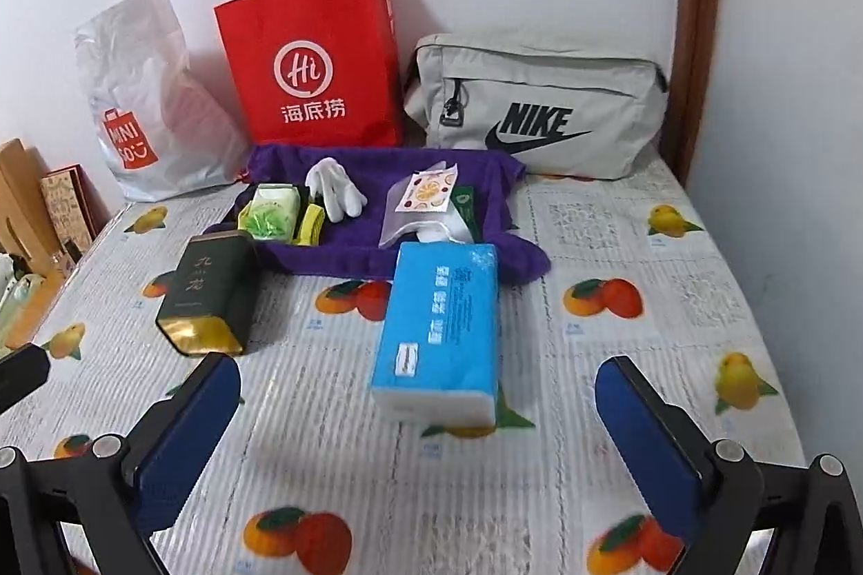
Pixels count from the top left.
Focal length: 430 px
1. Am I right that the blue tissue pack at <434, 371> is wider than 10 cm? Write 1 for yes and 0 for no.
0
2. In three-dimensional space, how far apart are the blue tissue pack at <434, 371> and the cloth at <350, 250>?
I get 17.9 cm.
3. For this photo, is the blue tissue pack at <434, 371> or the cloth at <350, 250> closer to the camera?
Pretty sure it's the blue tissue pack.
